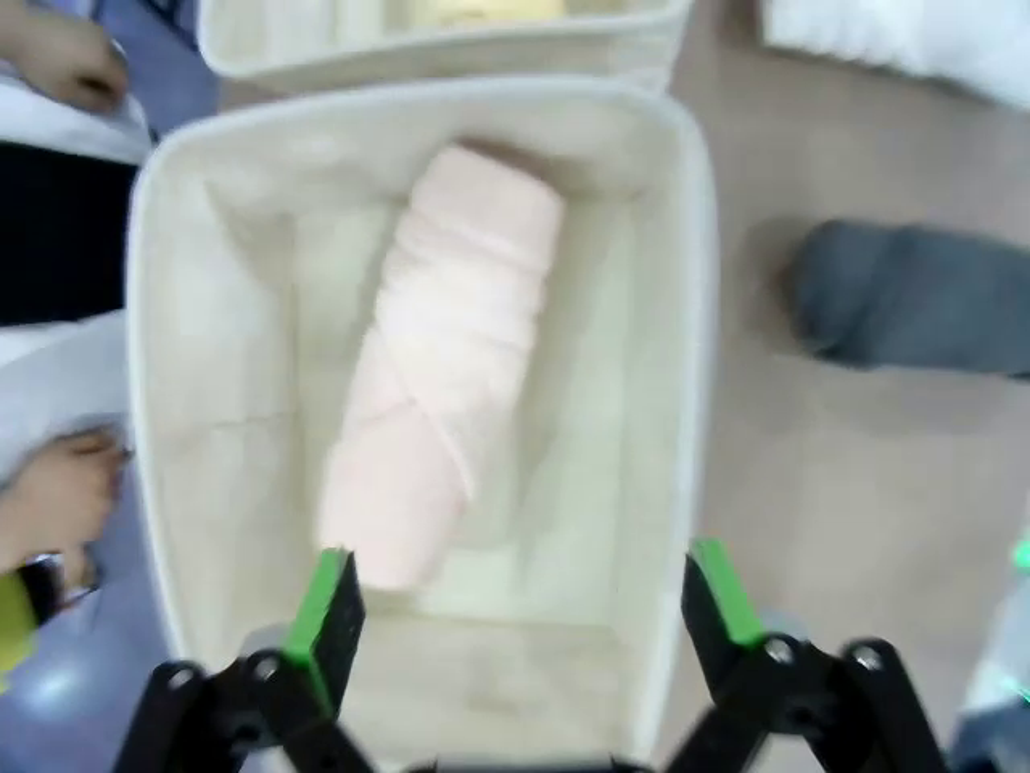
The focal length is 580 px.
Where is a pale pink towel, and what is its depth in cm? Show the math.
Location: (453, 334)
Opposite edges: (377, 586), (500, 162)
Apparent size = sqrt((500 - 377)^2 + (586 - 162)^2) = 441 px
Physical size: about 21.0 cm
Distance from the camera = focal length * physical size / apparent size = 580 * 21.0 / 441 = 27.6 cm
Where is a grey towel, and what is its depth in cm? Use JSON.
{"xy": [913, 297], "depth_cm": 23.3}
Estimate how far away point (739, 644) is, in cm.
10.1
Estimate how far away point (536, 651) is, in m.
0.321
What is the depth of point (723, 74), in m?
0.286
